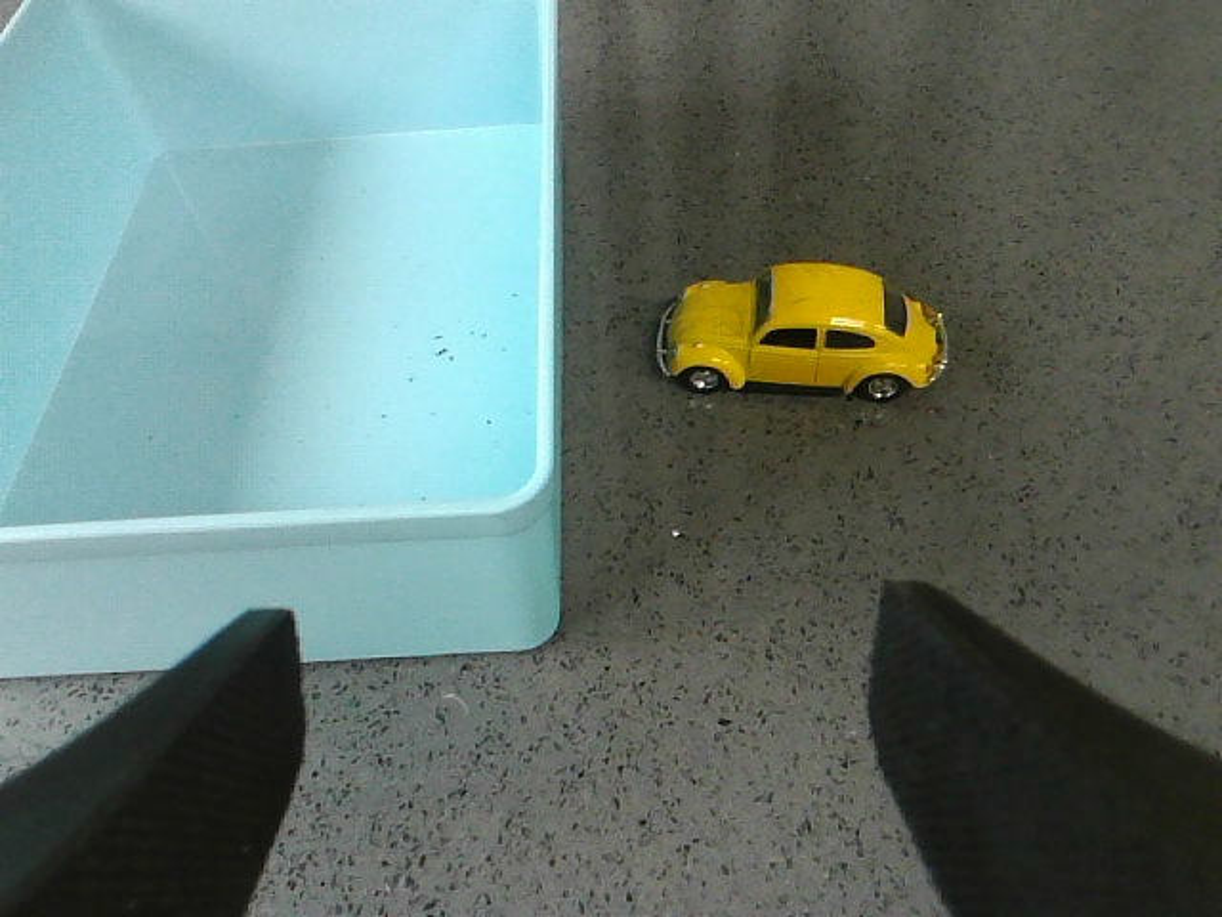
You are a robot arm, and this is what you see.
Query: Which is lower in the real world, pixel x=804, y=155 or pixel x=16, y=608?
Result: Pixel x=804, y=155 is lower.
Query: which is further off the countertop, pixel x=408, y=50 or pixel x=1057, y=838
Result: It's pixel x=1057, y=838.
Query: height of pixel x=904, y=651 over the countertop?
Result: Its height is 20.1 cm.
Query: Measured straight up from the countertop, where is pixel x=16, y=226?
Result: Its height is 6.2 cm.
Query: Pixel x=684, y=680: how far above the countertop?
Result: Its height is 0.0 cm.
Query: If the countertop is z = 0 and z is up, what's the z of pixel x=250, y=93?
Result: It's 3.3 cm up.
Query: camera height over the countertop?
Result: The camera is at 29.7 cm.
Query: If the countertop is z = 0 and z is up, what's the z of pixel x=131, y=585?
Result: It's 7.3 cm up.
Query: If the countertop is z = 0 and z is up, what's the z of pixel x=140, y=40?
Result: Its height is 6.6 cm.
